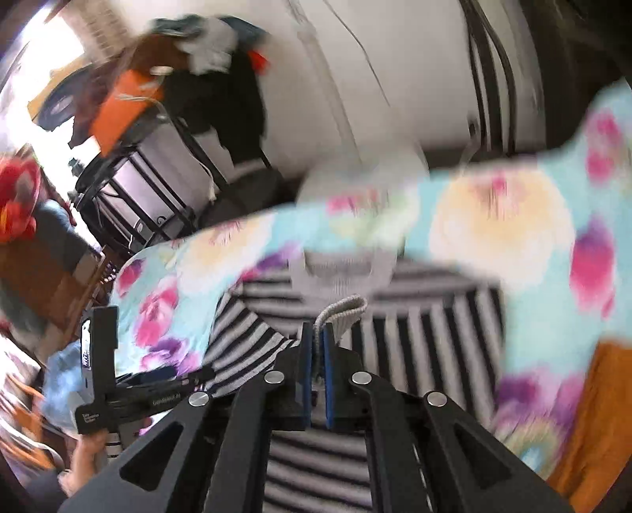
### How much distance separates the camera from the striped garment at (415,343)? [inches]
9.1

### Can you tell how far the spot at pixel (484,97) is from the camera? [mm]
377

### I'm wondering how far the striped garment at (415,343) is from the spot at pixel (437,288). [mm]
70

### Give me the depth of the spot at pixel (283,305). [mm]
328

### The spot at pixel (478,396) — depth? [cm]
16.6

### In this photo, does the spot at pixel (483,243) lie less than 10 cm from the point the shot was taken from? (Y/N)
N

